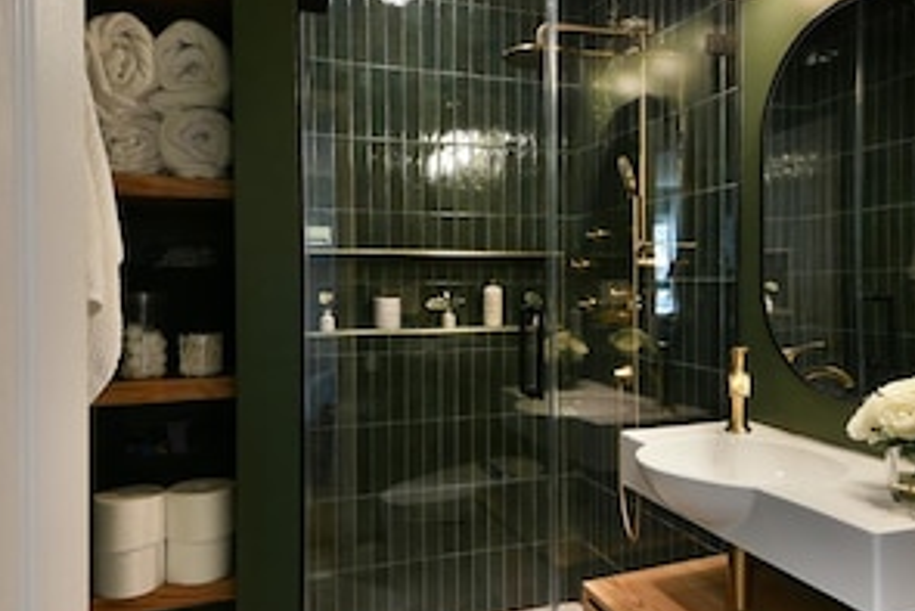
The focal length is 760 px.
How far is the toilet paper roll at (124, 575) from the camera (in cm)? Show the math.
Opposite edges: (93, 573), (165, 573)
Actual size: about 16.4 cm
Apparent size = 165 - 93 = 72 px
Depth = focal length * actual size / apparent size = 760 * 16.4 / 72 = 173.1 cm
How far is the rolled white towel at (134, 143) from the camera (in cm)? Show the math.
Opposite edges: (130, 111), (130, 174)
Actual size: about 14.3 cm
Apparent size = 174 - 111 = 63 px
Depth = focal length * actual size / apparent size = 760 * 14.3 / 63 = 172.5 cm
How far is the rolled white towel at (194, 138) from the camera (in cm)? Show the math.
Opposite edges: (157, 143), (231, 143)
Actual size: about 16.8 cm
Apparent size = 231 - 157 = 74 px
Depth = focal length * actual size / apparent size = 760 * 16.8 / 74 = 172.5 cm
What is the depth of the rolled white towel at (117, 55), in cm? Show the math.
Opposite edges: (120, 11), (120, 109)
Actual size: about 21.4 cm
Apparent size = 109 - 11 = 98 px
Depth = focal length * actual size / apparent size = 760 * 21.4 / 98 = 166.0 cm
